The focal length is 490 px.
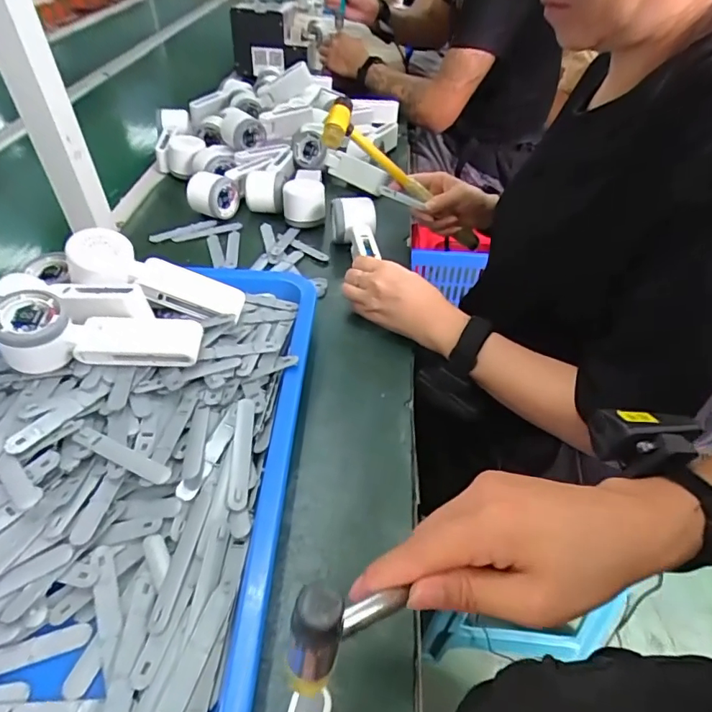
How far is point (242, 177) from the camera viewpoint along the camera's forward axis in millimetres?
756

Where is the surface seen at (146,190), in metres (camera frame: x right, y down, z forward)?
(-0.334, -0.264, 0.785)

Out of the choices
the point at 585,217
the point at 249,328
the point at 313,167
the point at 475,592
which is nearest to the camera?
the point at 475,592

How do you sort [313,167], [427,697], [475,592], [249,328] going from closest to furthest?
[475,592] < [249,328] < [427,697] < [313,167]

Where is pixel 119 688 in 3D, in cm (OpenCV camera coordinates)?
(-14.3, 20.1, 29.8)

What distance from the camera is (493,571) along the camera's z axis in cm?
25.4

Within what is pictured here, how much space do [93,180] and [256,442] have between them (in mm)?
456

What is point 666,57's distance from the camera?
0.397m

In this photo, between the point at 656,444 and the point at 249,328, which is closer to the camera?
the point at 656,444

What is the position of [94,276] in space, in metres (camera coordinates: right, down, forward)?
(-0.243, -0.074, 0.458)

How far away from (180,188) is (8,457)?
593 millimetres

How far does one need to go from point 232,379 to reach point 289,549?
159mm

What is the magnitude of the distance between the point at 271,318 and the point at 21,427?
24.4 centimetres

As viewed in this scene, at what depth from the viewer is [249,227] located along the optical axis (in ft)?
2.344

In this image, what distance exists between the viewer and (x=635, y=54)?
1.343 feet

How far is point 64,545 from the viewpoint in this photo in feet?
1.122

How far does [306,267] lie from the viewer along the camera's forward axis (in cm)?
64.9

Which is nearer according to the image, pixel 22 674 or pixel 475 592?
pixel 475 592

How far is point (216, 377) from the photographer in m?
0.439

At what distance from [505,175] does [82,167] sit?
972 mm

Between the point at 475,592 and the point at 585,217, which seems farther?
the point at 585,217

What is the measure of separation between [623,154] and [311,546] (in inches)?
15.82

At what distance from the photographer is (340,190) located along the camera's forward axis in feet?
2.756
